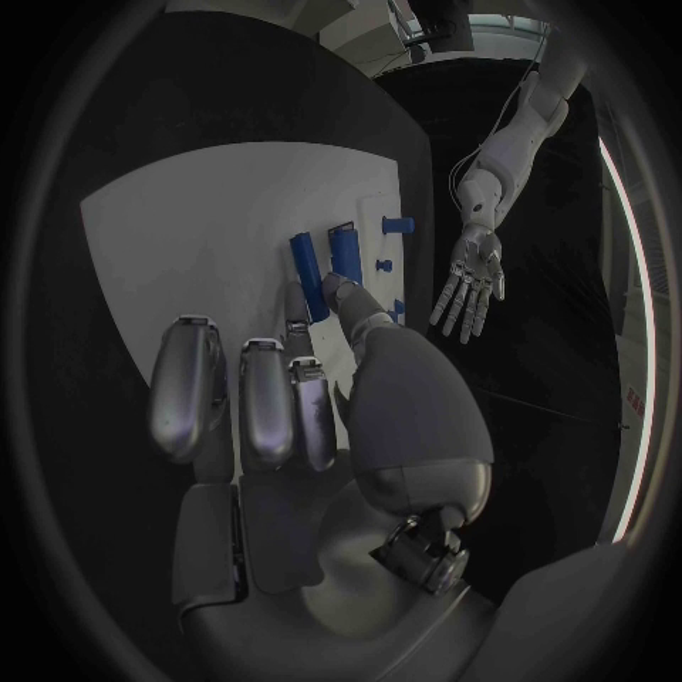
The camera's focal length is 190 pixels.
### How far away from the viewer does the point at [333, 260] sit? Tell me briefly.
6.8 in from the camera.

### what is distance of the point at [283, 272] to the camera
Answer in a sentence.
Its depth is about 6.0 in.

### How far is the point at [283, 272] to the point at [218, 249]? Tell me briefly.
About 2.2 in apart.

### Depth estimate for the point at [277, 168], please. Answer in a sentence.
That's 5.1 in.

### Pick the nearer of the point at [262, 236] and the point at [165, 304]. Answer in a sentence.
I'd say the point at [165, 304].

### How far does the point at [235, 269] sit from the point at [277, 168]? Tell me briefly.
3.1 in

